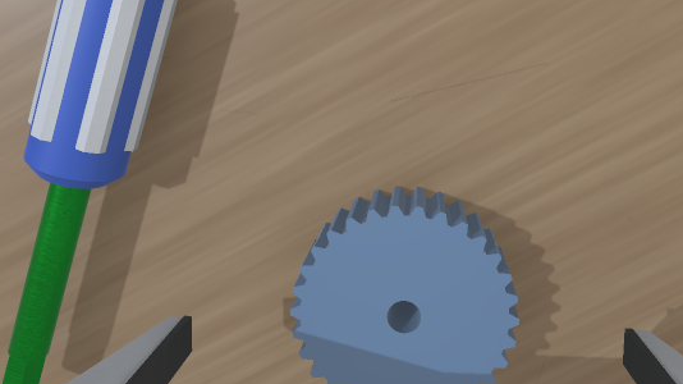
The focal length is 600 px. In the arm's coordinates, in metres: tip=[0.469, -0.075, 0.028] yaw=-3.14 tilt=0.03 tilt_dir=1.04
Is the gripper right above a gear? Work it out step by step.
Gear: at (403, 338)
Where the gripper would land: (408, 291)
Gap right in the picture ≈ 0.000 m
Gap up in the picture ≈ -0.004 m
Picture right, in the arm's axes = (cos(yaw), sin(yaw)) = (cos(-3.14), sin(-3.14)) = (-1.000, -0.002)
Picture up, in the arm's axes = (-sin(yaw), cos(yaw)) = (0.002, -1.000)
Move = gap right * picture right + gap up * picture up = 0.000 * (-1.000, -0.002) + (-0.004) * (0.002, -1.000) = (0.000, 0.004) m
New position = tip + move = (0.469, -0.075) + (0.000, 0.004) = (0.469, -0.071) m
Length of the move = sqrt(0.000^2 + 0.004^2) = 0.004 m
Lined up (within 0.02 m)? 0.004 < 0.02, so yes
